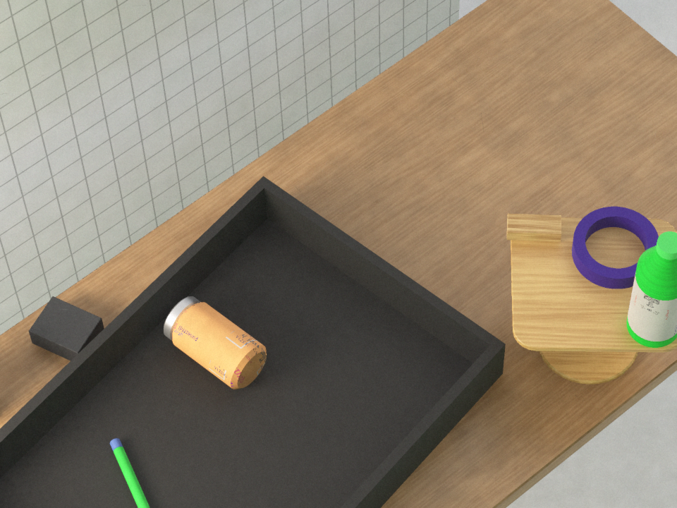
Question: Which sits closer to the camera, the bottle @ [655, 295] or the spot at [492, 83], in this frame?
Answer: bottle @ [655, 295]

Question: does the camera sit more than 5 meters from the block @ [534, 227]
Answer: No

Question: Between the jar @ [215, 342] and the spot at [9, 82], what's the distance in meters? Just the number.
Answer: 0.44

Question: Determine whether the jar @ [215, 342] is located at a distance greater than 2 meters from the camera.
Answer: Yes

